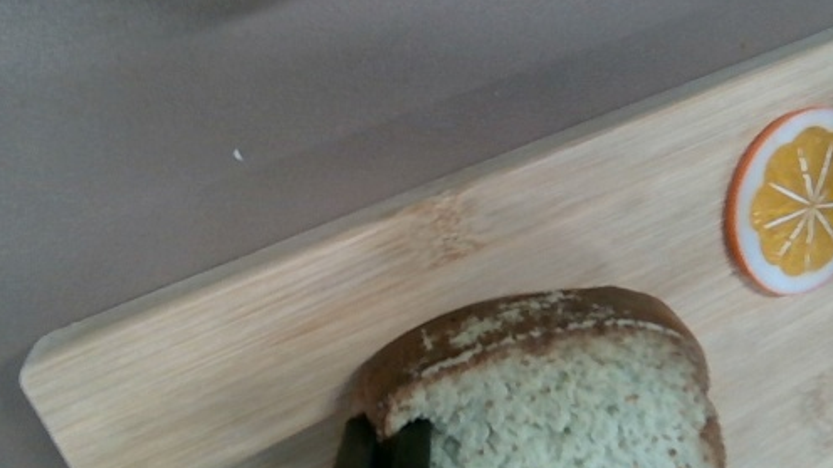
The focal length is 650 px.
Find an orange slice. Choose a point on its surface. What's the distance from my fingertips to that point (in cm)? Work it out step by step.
Where the fingertips would meet: pixel (391, 460), depth ≈ 16.4 cm
Orange slice: pixel (801, 195), depth ≈ 19.4 cm
Forward = object depth - fingertip depth = 19.4 - 16.4 = 3.0 cm
Right of the fingertips ≈ 12.2 cm
Down from the fingertips ≈ -6.8 cm
Distance = sqrt(forward^2 + right^2 + down^2) = sqrt(3.0^2 + 12.2^2 + (-6.8)^2) = 14.3 cm
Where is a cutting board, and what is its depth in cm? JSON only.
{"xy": [197, 393], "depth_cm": 15.0}
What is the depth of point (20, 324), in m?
0.145
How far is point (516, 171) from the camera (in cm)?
16.5
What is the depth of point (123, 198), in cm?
14.7
